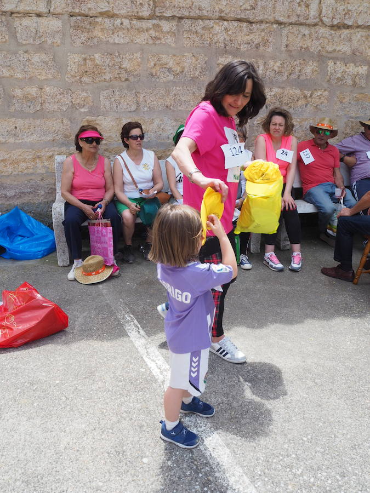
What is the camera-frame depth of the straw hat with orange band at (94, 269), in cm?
399.2
